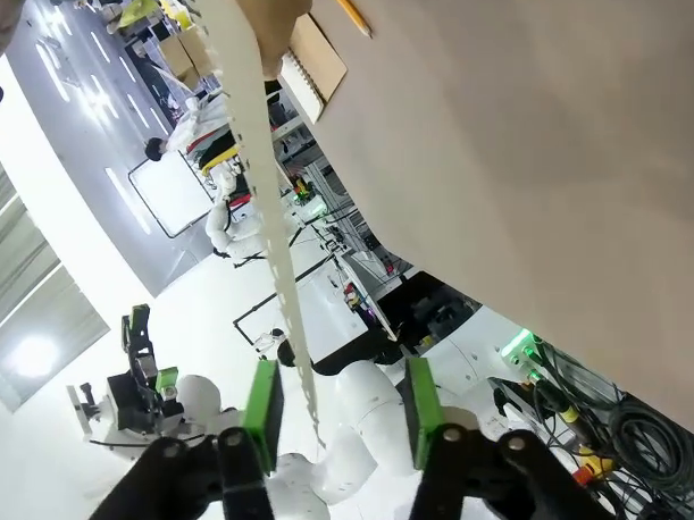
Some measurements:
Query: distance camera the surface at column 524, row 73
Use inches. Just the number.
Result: 7.5
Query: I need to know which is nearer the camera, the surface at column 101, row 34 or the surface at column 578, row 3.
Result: surface at column 578, row 3
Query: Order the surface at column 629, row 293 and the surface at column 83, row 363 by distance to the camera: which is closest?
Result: surface at column 629, row 293
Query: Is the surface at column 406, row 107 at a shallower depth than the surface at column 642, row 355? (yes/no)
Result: no
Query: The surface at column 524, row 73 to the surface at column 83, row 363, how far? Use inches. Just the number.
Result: 185.4
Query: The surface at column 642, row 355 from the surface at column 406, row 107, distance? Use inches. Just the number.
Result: 11.0
